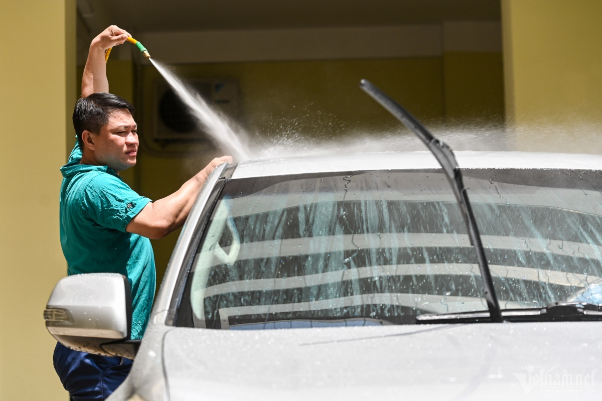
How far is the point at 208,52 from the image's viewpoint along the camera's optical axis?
49.1 ft

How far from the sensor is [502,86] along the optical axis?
14586 millimetres

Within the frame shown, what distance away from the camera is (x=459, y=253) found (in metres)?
3.63

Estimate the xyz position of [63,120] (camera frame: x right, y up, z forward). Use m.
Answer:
(-1.69, 0.57, 9.22)

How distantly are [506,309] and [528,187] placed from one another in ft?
2.78

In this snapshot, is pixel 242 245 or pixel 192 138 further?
pixel 192 138

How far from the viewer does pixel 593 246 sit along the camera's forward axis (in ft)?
12.4

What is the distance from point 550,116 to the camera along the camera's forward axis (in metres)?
9.37

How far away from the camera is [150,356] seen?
2967 mm

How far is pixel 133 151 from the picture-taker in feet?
18.1

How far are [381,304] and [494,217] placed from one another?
684 millimetres

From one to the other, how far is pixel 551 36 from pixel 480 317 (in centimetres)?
642

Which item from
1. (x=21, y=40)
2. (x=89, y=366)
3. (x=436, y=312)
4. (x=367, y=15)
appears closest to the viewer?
(x=436, y=312)

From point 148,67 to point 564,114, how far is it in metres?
7.06

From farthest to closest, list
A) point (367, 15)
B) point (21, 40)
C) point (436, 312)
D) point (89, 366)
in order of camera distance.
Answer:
point (367, 15)
point (21, 40)
point (89, 366)
point (436, 312)

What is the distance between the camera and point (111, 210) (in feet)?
15.7

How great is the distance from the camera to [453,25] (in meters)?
14.4

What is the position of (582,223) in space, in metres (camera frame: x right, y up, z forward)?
(0.86, -0.07, 3.93)

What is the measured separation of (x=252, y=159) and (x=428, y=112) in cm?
1058

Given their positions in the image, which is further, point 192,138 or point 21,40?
point 192,138

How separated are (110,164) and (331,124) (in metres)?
9.65

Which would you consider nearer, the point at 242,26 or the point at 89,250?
the point at 89,250

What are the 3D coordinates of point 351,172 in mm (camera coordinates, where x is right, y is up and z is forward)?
(161, 90, 4141)
